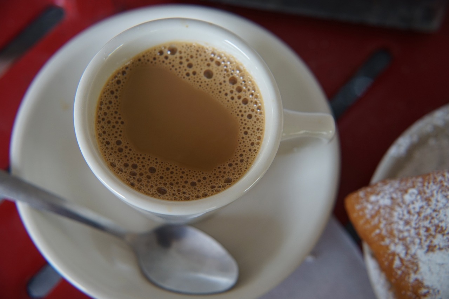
Looking at the point at 417,20 and the point at 194,150, what sits nearer the lens is the point at 194,150.
The scene depth at the cup handle at 307,125 is 8.1 inches.
Along the camera's viewing axis, the white coffee cup is 8.3 inches out.
